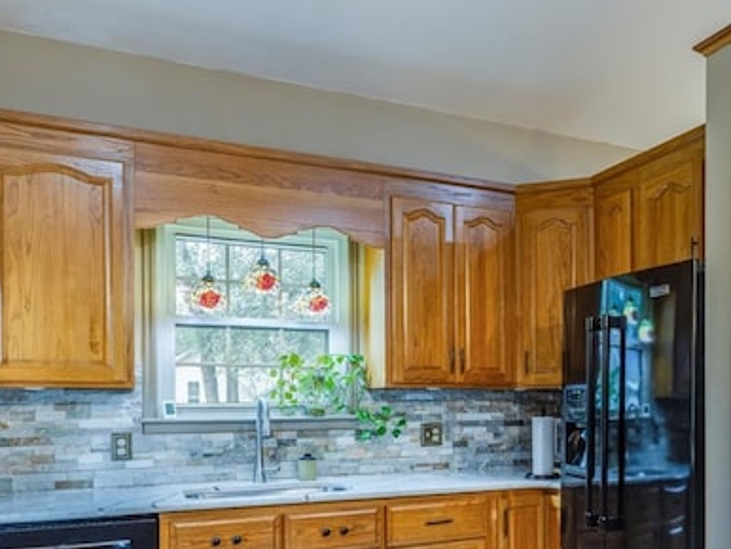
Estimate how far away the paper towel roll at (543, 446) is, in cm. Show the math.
Edges: (545, 416), (544, 477)
True size ≈ 31.3 cm
Size in pixels = √((545 − 544)² + (477 − 416)²) = 61 px
Focal length ≈ 720 px
Depth = focal length × true size ÷ size in pixels = 720 × 31.3 ÷ 61 = 369.4 cm
